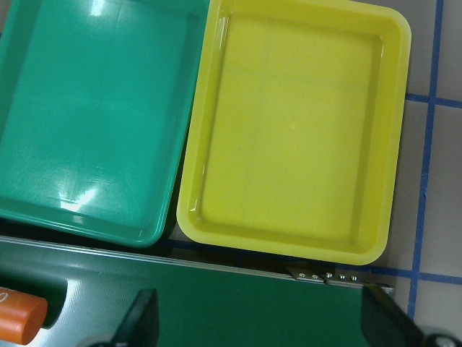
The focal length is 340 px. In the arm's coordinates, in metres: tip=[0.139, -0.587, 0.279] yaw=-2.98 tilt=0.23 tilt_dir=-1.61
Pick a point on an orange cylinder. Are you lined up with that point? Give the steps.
Orange cylinder: at (23, 311)
Going straight down, the gripper lands at: (234, 245)
Gap right in the picture: about -0.218 m
Gap up in the picture: about -0.056 m
Picture right, in the arm's axes = (cos(yaw), sin(yaw)) = (cos(-2.98), sin(-2.98)) = (-0.987, -0.161)
Picture up, in the arm's axes = (-sin(yaw), cos(yaw)) = (0.161, -0.987)
Move = gap right * picture right + gap up * picture up = -0.218 * (-0.987, -0.161) + (-0.056) * (0.161, -0.987) = (0.206, 0.090) m
Goal = tip + move = (0.139, -0.587) + (0.206, 0.090) = (0.345, -0.497) m
Distance to move = sqrt(0.206^2 + 0.090^2) = 0.225 m
Lined up (within 0.02 m)? 0.225 >= 0.02, so no
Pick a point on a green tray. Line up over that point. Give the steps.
Green tray: at (98, 74)
Going straight down, the gripper lands at: (234, 245)
Gap right in the picture: about -0.173 m
Gap up in the picture: about 0.225 m
Picture right, in the arm's axes = (cos(yaw), sin(yaw)) = (cos(-2.98), sin(-2.98)) = (-0.987, -0.161)
Picture up, in the arm's axes = (-sin(yaw), cos(yaw)) = (0.161, -0.987)
Move = gap right * picture right + gap up * picture up = -0.173 * (-0.987, -0.161) + 0.225 * (0.161, -0.987) = (0.207, -0.194) m
Goal = tip + move = (0.139, -0.587) + (0.207, -0.194) = (0.346, -0.781) m
Distance to move = sqrt(0.207^2 + (-0.194)^2) = 0.284 m
Lined up before moving (within 0.02 m)? 0.284 >= 0.02, so no
